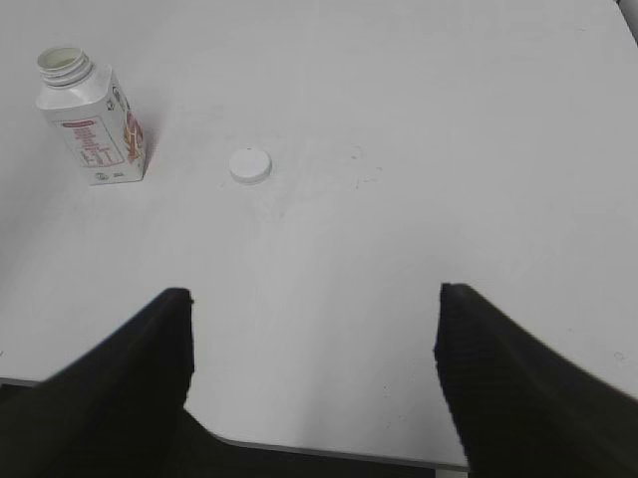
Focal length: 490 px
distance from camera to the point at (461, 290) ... 11.4 cm
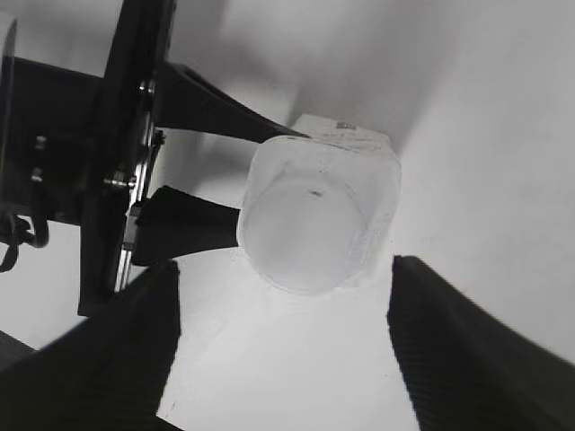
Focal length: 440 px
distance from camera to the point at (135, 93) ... 18.0 cm
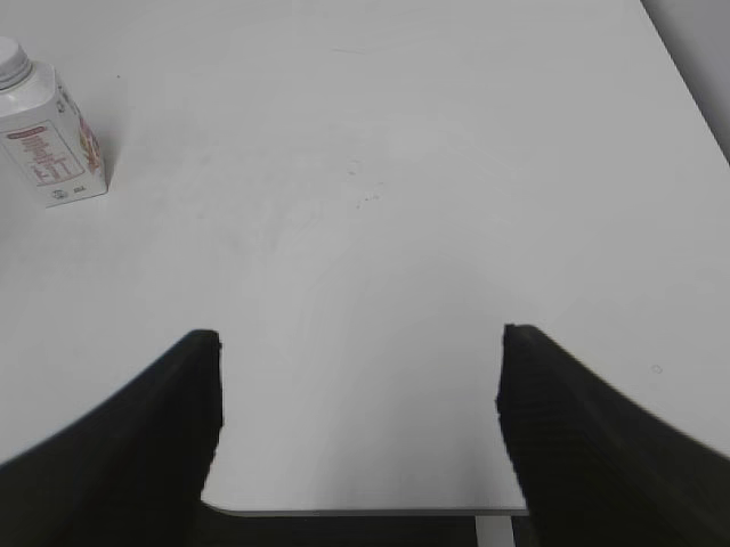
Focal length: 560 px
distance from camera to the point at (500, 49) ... 57.1 cm
